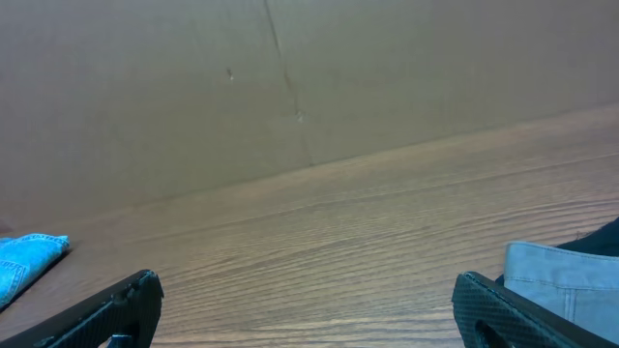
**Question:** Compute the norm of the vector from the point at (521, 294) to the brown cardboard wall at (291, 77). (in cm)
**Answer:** 46.5 cm

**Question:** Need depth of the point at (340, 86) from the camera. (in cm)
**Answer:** 57.1 cm

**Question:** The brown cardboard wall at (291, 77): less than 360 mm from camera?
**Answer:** No

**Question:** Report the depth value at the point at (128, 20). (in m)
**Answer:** 0.547 m

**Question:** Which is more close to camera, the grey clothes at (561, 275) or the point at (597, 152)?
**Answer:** The grey clothes at (561, 275)

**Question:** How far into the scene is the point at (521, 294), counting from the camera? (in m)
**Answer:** 0.253 m

